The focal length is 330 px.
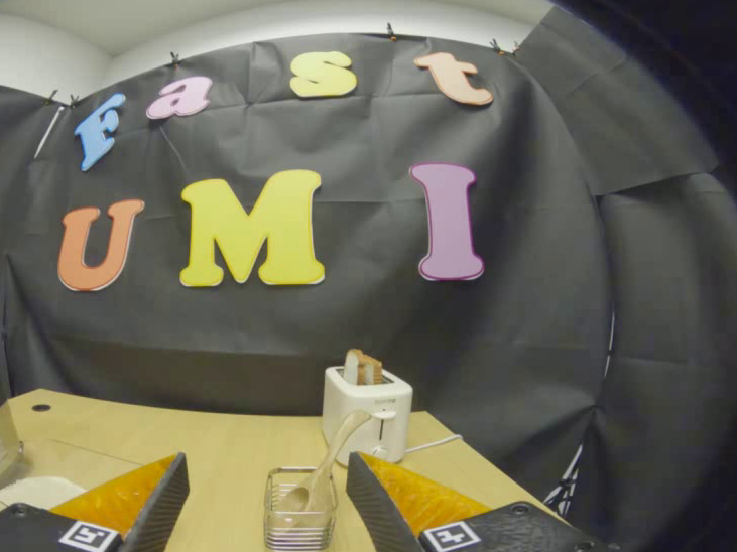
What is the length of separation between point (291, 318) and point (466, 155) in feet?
2.071

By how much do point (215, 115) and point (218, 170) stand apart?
24.9 centimetres

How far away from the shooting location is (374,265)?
73.0 centimetres

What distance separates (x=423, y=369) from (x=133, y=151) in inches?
44.14

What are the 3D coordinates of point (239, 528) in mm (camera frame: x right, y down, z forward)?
(-128, 337, 260)

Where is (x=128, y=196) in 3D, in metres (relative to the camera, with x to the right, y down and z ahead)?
(-0.674, -0.313, 0.779)

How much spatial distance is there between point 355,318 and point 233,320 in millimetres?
280

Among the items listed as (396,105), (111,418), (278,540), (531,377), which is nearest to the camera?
(278,540)

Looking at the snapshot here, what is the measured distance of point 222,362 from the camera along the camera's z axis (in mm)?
688

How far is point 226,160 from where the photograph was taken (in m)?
0.785

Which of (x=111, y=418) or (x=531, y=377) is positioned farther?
(x=531, y=377)

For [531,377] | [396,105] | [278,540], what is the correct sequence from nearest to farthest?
[278,540]
[531,377]
[396,105]

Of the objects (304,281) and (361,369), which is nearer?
(361,369)

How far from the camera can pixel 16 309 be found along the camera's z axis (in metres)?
0.619

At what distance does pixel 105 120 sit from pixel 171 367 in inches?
43.29

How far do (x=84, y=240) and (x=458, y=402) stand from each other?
1173 millimetres

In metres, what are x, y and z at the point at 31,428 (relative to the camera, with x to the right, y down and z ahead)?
(-0.692, 0.340, 0.343)

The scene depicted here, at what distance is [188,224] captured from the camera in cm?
75.5

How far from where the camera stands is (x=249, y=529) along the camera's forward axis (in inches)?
10.33

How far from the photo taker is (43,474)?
222 millimetres

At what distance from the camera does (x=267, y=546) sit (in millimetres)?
219

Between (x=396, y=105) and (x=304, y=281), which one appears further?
(x=396, y=105)

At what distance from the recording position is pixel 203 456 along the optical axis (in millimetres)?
441
